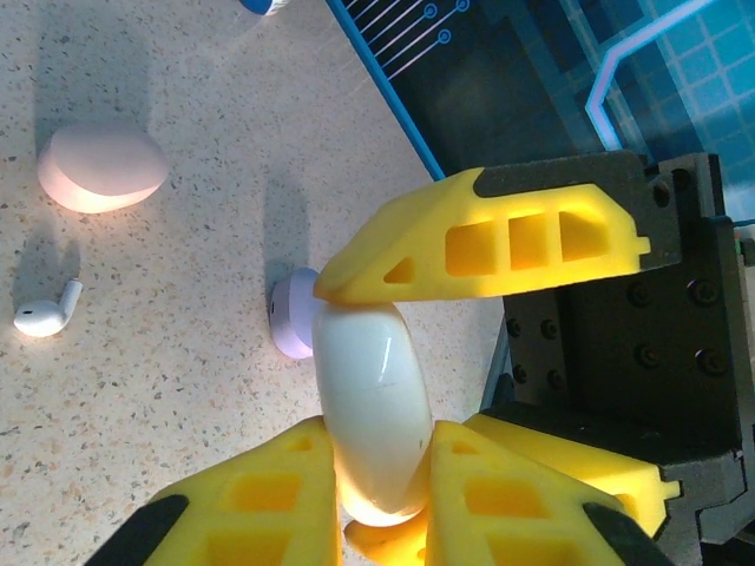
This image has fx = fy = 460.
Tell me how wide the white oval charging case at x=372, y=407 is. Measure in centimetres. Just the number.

1.9

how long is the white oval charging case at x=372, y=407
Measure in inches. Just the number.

1.6

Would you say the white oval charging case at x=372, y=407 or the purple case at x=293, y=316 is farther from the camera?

purple case

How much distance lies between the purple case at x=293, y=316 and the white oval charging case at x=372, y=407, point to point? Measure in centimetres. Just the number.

21.0

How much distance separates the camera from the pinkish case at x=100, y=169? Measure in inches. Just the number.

8.5

